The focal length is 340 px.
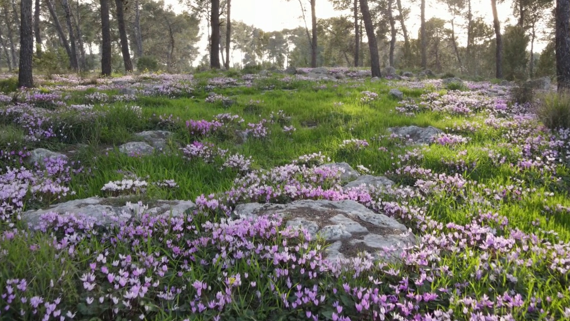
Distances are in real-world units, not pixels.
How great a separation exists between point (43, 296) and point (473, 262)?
10.4 ft

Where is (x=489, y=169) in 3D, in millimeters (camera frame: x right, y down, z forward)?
(3330, 150, 5460)

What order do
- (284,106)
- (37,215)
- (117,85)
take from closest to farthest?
(37,215) → (284,106) → (117,85)

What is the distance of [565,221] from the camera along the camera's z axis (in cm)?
373

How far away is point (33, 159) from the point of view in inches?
206

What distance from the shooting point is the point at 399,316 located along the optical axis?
2.16 metres

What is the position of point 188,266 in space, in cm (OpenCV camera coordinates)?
(-79, 87, 281)

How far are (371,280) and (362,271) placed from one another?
16cm

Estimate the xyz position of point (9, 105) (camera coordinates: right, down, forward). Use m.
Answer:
(-6.14, -1.21, 7.67)

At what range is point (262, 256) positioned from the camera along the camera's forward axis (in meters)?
2.84

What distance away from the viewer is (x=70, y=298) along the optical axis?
216 cm

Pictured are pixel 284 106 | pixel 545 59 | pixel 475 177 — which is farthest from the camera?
pixel 545 59

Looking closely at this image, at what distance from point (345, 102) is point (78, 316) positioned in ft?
32.8

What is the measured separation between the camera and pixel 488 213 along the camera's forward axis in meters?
3.79

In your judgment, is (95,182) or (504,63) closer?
(95,182)

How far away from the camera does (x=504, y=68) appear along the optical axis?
89.9 feet

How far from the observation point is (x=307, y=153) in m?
6.59

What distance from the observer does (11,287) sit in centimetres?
207

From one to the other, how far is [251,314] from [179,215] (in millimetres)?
1505

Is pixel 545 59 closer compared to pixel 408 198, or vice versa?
pixel 408 198

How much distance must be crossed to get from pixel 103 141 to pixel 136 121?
1.01 m

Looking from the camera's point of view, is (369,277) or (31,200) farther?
(31,200)

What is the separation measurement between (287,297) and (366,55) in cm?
6946
